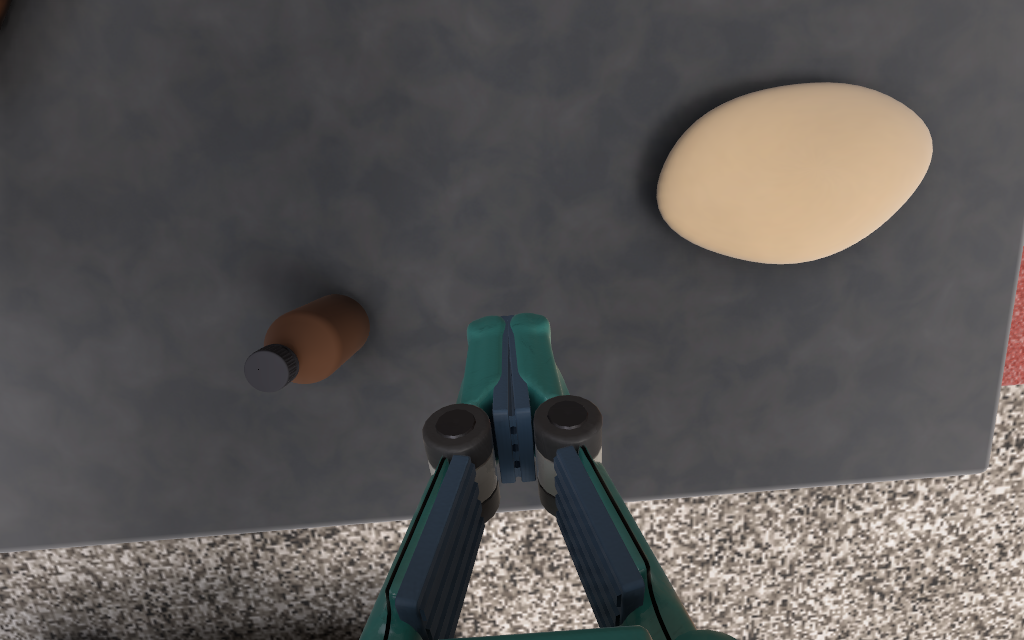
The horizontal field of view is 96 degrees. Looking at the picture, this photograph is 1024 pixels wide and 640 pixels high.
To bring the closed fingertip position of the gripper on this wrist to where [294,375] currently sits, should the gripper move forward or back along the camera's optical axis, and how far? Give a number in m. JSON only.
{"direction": "forward", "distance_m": 0.163}

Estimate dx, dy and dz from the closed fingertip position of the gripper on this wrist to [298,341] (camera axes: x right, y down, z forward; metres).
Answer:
(-0.144, -0.001, 0.177)

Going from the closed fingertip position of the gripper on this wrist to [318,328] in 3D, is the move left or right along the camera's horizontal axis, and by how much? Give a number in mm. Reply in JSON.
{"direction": "left", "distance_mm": 137}

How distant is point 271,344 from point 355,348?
8.5 cm

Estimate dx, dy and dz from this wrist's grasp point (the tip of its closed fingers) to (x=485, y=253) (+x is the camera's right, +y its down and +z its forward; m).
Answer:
(-0.023, -0.073, 0.266)

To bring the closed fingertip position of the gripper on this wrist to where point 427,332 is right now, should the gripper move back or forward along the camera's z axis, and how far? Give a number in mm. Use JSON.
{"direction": "forward", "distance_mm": 281}

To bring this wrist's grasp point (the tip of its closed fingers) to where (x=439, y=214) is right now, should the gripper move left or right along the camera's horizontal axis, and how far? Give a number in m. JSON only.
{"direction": "left", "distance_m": 0.062}

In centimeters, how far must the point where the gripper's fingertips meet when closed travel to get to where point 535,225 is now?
27.9

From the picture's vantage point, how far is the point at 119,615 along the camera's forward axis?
0.538m

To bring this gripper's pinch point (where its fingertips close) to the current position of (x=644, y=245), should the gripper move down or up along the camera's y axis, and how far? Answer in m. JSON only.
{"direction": "up", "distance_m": 0.080}

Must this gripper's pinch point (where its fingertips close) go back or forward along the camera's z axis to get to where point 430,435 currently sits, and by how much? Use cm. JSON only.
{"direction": "back", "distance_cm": 3.8}

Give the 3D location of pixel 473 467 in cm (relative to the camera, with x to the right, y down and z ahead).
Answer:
(-0.8, 3.0, 9.3)

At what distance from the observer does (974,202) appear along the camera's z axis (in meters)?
0.396

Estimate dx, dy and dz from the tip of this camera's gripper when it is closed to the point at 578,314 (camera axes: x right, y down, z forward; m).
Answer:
(0.060, -0.020, 0.278)

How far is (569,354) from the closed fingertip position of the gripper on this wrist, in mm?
292

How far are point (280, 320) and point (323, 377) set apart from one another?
1.99 inches

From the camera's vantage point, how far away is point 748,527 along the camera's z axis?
0.521 metres

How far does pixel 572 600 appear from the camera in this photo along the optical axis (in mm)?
540

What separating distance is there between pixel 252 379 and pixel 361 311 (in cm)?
12.4

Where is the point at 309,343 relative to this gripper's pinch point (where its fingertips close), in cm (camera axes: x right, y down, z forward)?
(-13.9, 0.1, 18.1)
